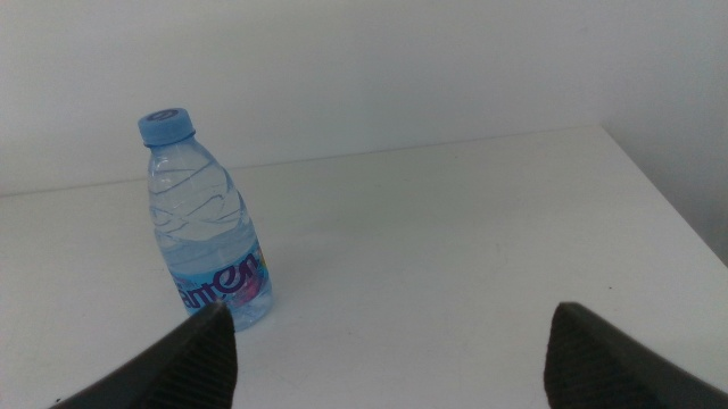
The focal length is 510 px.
1. If I wanted my jaws lined up with the bottle at x=206, y=222, how far would I slide sideways? (in centimetres)
left by 11.0
2. how far forward along the approach axis is the bottle at x=206, y=222 relative to the finger tips
(in centimetres)
21.4
